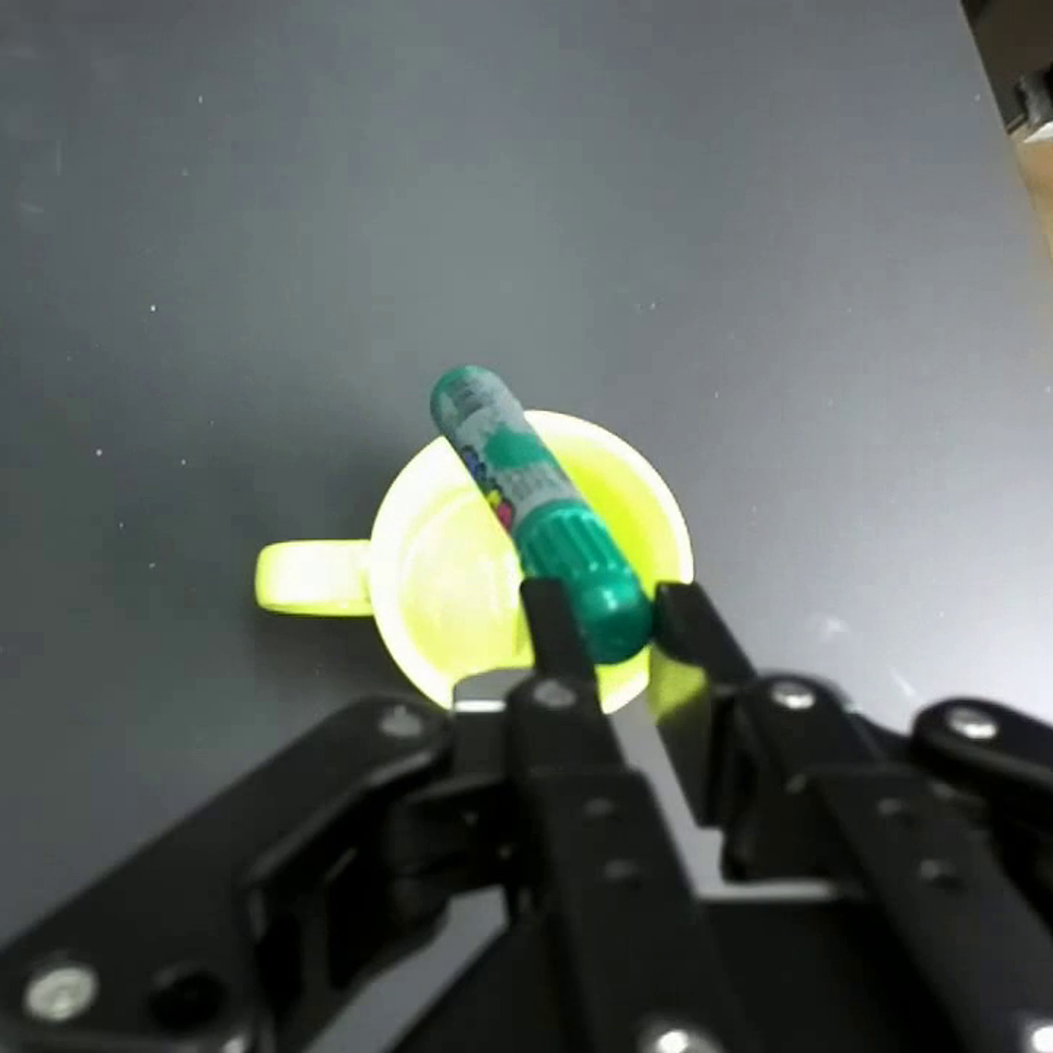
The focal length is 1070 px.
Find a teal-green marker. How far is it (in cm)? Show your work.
Pixel: (557, 531)
Edge pixels: (510, 534), (576, 489)
Size in the image = √((576 − 510)² + (534 − 489)²) = 80 px
Actual size ≈ 1.5 cm
Distance = focal length × actual size ÷ size in the image = 1070 × 1.5 ÷ 80 = 20.1 cm
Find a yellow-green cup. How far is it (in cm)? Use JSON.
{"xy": [427, 579], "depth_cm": 37.2}
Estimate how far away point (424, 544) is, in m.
0.372
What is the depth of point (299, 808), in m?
0.105
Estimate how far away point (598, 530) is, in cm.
18.5
